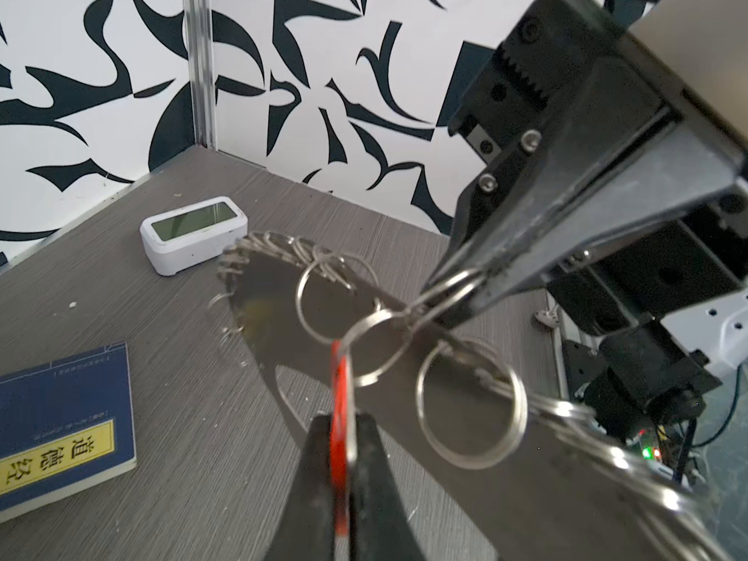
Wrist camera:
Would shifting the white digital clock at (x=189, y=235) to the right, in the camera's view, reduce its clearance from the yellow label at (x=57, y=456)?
no

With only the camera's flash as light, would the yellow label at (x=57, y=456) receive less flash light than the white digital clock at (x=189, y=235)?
no

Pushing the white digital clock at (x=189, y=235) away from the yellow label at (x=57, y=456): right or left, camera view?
right

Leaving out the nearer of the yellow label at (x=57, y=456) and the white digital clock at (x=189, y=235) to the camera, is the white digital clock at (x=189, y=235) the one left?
yes

